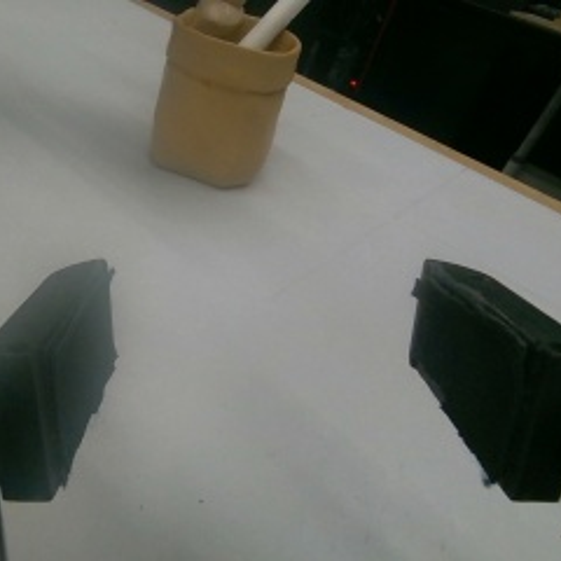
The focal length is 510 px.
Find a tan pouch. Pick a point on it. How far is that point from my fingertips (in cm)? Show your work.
Where the fingertips would meet: at (263, 309), depth ≈ 11.2 cm
Tan pouch: at (225, 80), depth ≈ 24.4 cm
Forward = object depth − fingertip depth = 24.4 − 11.2 = 13.2 cm
Right of the fingertips ≈ -0.8 cm
Down from the fingertips ≈ -10.2 cm
Total distance = √(forward² + right² + down²) = √(13.2² + (-0.8)² + (-10.2)²) = 16.7 cm
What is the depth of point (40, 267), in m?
0.199
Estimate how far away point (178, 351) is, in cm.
18.3
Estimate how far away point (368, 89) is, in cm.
188.3
